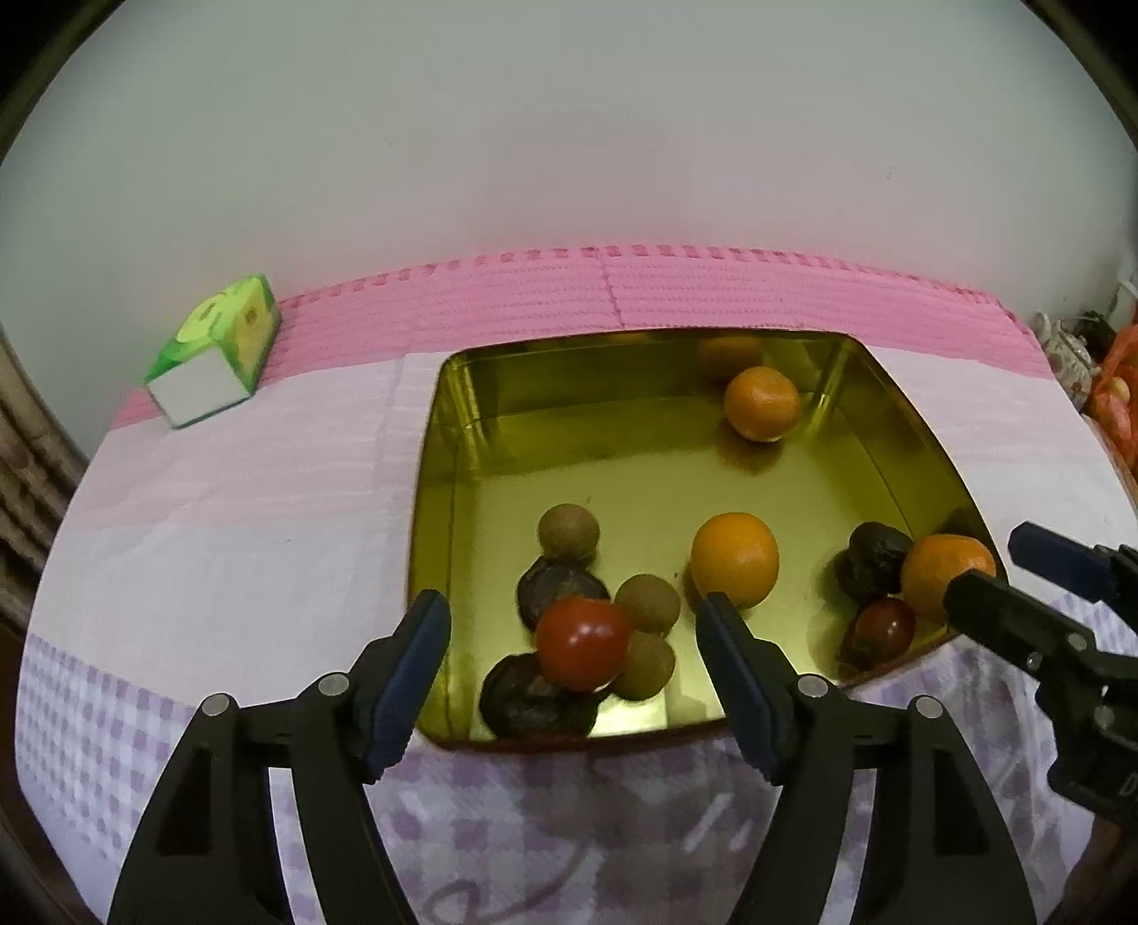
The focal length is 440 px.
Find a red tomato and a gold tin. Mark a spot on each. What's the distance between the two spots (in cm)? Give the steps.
Red tomato: at (582, 637), depth ≈ 12.5 cm
Gold tin: at (614, 425), depth ≈ 23.7 cm
Offset in the image plane ≈ 8.0 cm
Depth offset = 23.7 − 12.5 = 11.2 cm
Distance = √(offset in the image plane² + depth offset²) = √(8.0² + 11.2²) = 13.8 cm
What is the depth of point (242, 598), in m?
0.18
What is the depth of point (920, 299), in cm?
34.4
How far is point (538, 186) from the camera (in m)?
0.34
